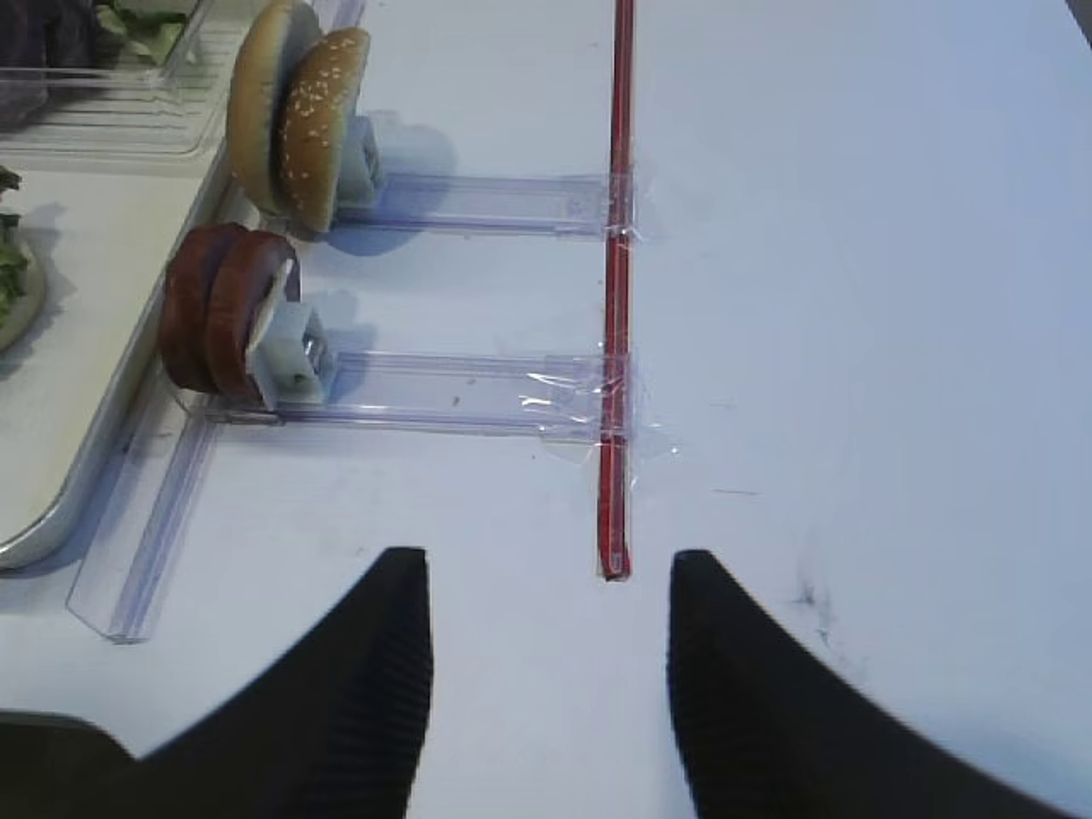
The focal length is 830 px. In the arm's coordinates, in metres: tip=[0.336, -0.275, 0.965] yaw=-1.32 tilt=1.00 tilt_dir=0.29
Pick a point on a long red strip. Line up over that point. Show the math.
Long red strip: pixel (615, 290)
Where the gripper would land: (575, 813)
Offset right in the image ≈ 0.022 m
Offset up in the image ≈ 0.212 m
Image right, in the arm's axes = (cos(yaw), sin(yaw)) = (cos(-1.32), sin(-1.32)) = (0.248, -0.969)
Image up, in the arm's axes = (-sin(yaw), cos(yaw)) = (0.969, 0.248)
Move = offset right × image right + offset up × image up = 0.022 × (0.248, -0.969) + 0.212 × (0.969, 0.248) = (0.211, 0.031) m
Goal = tip + move = (0.336, -0.275) + (0.211, 0.031) = (0.547, -0.244) m
Length of the move = √(0.211² + 0.031²) = 0.213 m
Lined up to begin with (within 0.02 m)? 0.213 ≥ 0.02, so no
